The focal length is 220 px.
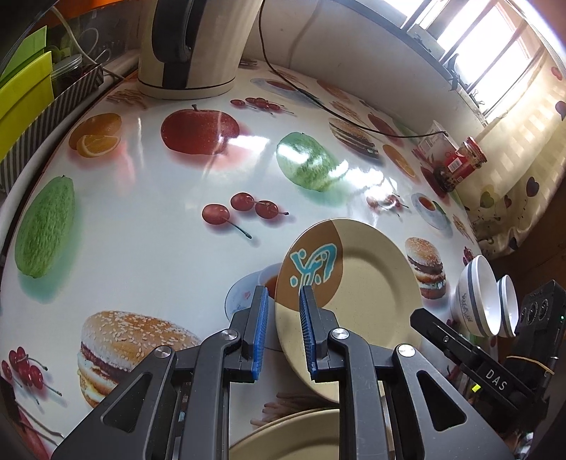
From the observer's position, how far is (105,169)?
135mm

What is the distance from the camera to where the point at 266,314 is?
0.332 ft

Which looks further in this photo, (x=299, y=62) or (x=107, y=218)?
(x=299, y=62)

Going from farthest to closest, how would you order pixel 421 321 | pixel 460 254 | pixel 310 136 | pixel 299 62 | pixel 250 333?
1. pixel 299 62
2. pixel 460 254
3. pixel 310 136
4. pixel 421 321
5. pixel 250 333

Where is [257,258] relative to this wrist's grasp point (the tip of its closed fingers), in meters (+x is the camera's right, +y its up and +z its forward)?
(-0.017, 0.020, 0.025)

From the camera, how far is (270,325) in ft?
0.45

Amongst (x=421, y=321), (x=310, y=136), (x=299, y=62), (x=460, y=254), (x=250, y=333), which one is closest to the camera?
(x=250, y=333)

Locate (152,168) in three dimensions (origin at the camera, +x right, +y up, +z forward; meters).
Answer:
(-0.108, 0.058, 0.153)

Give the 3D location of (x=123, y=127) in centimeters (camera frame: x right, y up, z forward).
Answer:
(-16.1, 11.2, 15.7)

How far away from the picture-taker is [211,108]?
8.36 inches

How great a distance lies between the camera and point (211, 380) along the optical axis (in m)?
0.05

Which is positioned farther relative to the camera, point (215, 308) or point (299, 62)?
point (299, 62)

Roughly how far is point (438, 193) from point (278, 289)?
0.41 metres

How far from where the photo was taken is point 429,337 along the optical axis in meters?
0.13

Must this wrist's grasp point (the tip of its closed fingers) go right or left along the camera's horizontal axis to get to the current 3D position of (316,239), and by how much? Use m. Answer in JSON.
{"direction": "right", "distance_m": 0.025}

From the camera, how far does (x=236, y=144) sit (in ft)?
0.65

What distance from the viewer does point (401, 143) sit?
0.39m

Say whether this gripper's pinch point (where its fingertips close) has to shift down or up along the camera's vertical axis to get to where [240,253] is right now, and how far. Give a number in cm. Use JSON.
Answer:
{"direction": "up", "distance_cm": 2.4}

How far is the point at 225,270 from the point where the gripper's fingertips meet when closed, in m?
0.04

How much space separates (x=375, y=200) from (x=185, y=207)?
20.6 centimetres

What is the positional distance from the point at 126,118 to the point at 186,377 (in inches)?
9.70

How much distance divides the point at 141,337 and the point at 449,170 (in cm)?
54.2

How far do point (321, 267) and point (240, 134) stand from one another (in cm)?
15.7

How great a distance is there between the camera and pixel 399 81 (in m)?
0.37

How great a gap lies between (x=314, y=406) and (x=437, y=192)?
16.99 inches

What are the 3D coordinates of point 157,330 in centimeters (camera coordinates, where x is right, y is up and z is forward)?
(-7.6, -5.6, 10.9)

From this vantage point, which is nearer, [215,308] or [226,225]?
[215,308]
